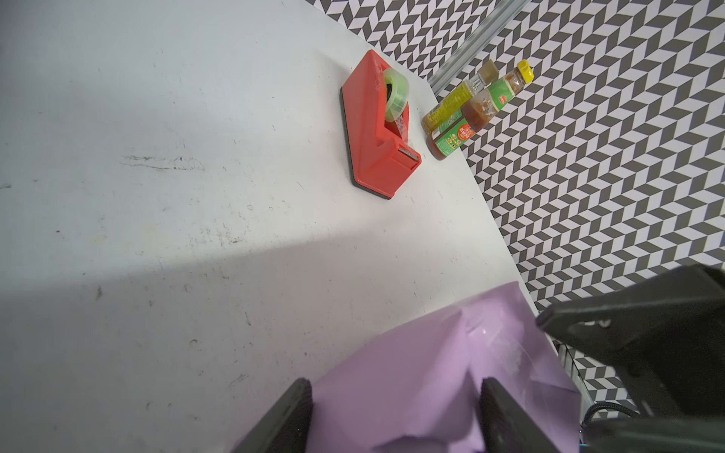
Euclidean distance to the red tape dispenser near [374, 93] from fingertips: 29 centimetres.
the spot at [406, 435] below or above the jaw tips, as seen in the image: Below.
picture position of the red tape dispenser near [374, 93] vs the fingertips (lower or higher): Higher.
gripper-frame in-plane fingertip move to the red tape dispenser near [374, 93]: 1 centimetre left, then 10 centimetres up.
